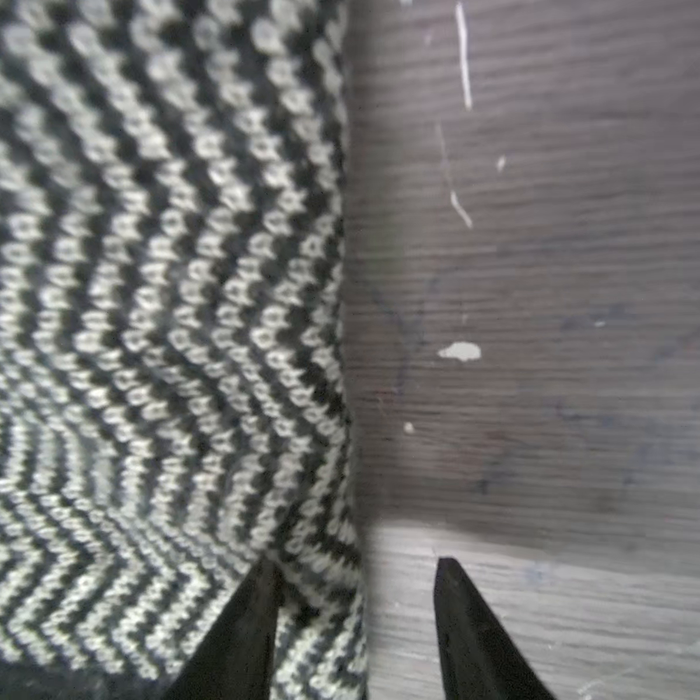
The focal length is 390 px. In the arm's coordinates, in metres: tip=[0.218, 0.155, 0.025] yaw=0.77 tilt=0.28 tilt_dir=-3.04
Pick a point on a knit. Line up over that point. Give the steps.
Knit: pixel (67, 304)
Where the gripper would land: (386, 526)
Offset right in the picture ≈ -0.058 m
Offset up in the picture ≈ 0.062 m
Picture right, in the arm's axes = (cos(yaw), sin(yaw)) = (cos(0.77), sin(0.77)) = (0.718, 0.696)
Picture up, in the arm's axes = (-sin(yaw), cos(yaw)) = (-0.696, 0.718)
Move = offset right · picture right + offset up · picture up = -0.058 · (0.718, 0.696) + 0.062 · (-0.696, 0.718) = (-0.085, 0.004) m
New position = tip + move = (0.218, 0.155) + (-0.085, 0.004) = (0.133, 0.159) m
Length of the move = √((-0.085)² + 0.004²) = 0.085 m
Lined up to begin with (within 0.02 m)? 0.085 ≥ 0.02, so no
